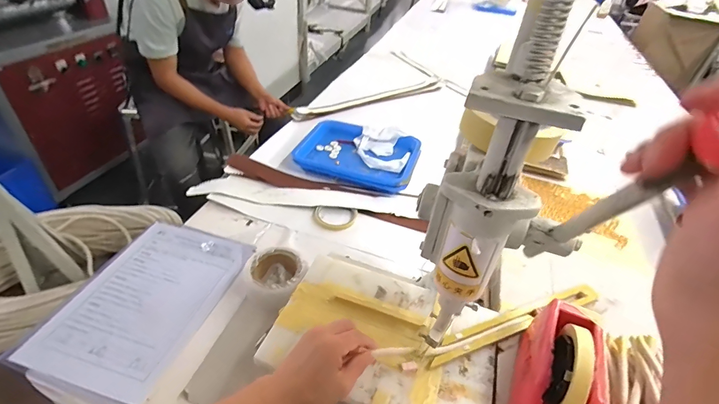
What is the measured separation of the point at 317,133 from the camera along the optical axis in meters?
0.945

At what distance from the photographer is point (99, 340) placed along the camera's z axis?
1.737 feet

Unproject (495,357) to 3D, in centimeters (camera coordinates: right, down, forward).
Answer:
(18.2, 20.9, 49.9)

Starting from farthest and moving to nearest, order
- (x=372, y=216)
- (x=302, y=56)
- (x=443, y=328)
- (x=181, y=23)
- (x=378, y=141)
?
(x=302, y=56) → (x=181, y=23) → (x=378, y=141) → (x=372, y=216) → (x=443, y=328)

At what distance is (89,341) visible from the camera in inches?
20.76

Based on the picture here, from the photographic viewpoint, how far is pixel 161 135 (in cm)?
126.7

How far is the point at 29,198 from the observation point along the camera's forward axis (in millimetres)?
1428

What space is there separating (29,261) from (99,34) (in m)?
0.980

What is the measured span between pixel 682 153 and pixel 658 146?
1.1 cm

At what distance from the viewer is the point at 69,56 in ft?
4.439

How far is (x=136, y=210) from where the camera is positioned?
0.931 m

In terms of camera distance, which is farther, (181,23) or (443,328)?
(181,23)

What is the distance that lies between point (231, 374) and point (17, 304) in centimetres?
57.4

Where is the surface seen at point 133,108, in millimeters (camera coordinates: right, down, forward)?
(-800, -331, 1314)

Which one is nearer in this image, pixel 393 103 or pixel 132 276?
pixel 132 276

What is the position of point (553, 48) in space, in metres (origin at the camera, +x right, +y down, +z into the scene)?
(0.131, -0.104, 0.252)

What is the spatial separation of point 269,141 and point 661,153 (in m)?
0.824

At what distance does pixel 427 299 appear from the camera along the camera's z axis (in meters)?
0.562

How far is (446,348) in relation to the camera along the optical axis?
490 millimetres

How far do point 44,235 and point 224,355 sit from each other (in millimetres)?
614

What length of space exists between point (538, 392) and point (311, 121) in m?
0.810

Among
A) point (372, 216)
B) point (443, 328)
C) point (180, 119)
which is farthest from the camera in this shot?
point (180, 119)

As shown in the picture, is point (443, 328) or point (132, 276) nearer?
point (443, 328)
